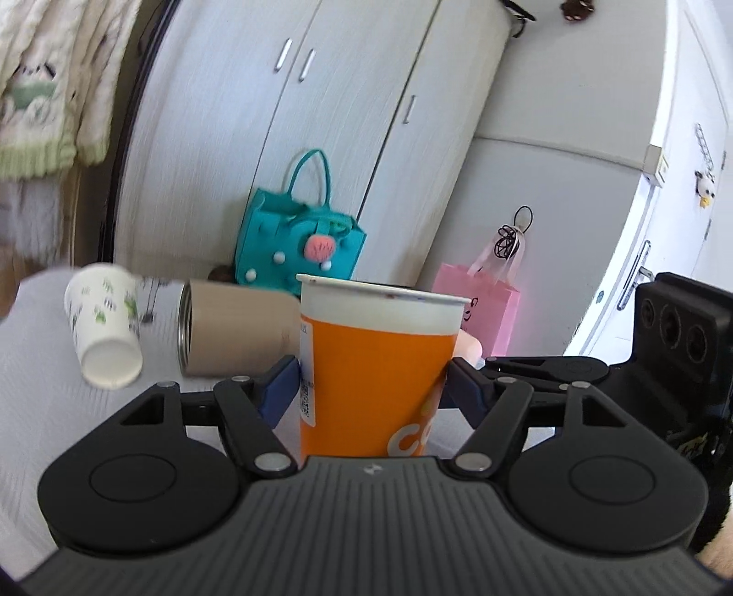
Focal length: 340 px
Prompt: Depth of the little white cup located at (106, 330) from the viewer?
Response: The camera is 7.0 in from the little white cup located at (106, 330).

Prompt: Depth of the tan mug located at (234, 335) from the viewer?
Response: The camera is 9.4 in from the tan mug located at (234, 335).

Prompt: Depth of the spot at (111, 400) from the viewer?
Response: The camera is 7.2 in from the spot at (111, 400).

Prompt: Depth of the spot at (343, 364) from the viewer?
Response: The camera is 5.0 in from the spot at (343, 364).

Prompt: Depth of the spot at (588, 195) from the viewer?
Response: The camera is 30.2 in from the spot at (588, 195).

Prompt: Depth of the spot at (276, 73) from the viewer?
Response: The camera is 28.9 in from the spot at (276, 73).

